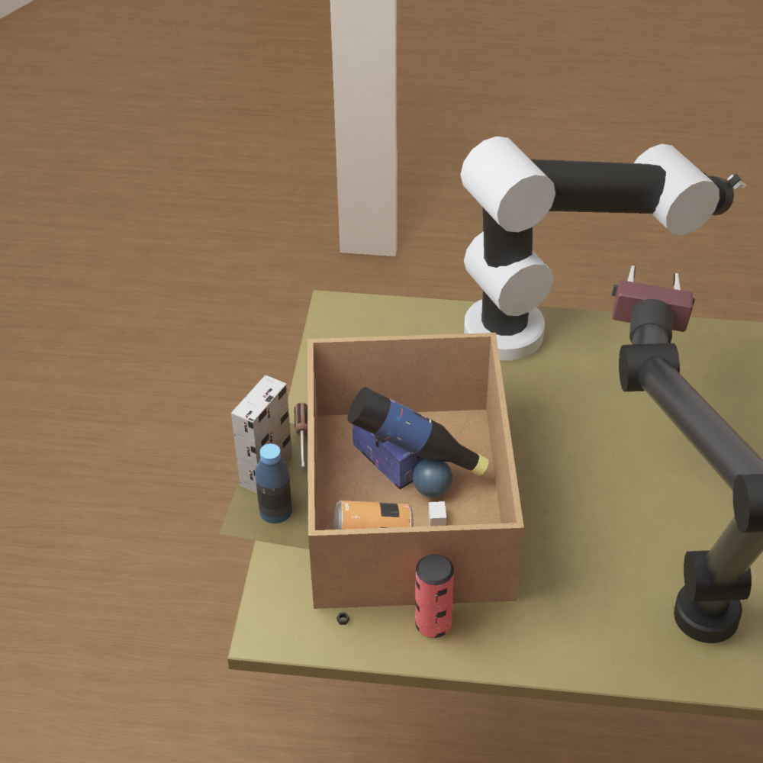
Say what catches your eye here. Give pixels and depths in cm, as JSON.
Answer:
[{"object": "screwdriver", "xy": [301, 426], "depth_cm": 230.9}, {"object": "block", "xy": [437, 513], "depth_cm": 217.1}]

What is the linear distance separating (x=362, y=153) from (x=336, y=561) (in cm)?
178.0

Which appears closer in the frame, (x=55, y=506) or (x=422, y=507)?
(x=422, y=507)

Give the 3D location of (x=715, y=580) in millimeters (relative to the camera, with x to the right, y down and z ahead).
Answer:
(457, 272, 1932)

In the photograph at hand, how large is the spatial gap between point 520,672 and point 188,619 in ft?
3.767

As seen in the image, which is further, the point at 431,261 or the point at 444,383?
the point at 431,261

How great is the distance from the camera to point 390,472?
2235mm

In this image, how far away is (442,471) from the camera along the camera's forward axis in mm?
2184

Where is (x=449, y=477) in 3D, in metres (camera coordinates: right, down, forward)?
(0.106, 0.149, 2.193)

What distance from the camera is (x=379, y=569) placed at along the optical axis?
6.618 feet

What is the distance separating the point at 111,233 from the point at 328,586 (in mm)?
2088

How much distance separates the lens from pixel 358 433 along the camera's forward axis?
89.17 inches

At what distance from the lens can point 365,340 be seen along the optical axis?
2.237m

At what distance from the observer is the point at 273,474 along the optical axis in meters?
2.120

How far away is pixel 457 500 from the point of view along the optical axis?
2.218 meters

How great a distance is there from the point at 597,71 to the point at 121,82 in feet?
4.906

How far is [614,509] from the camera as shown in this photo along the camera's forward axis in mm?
2206
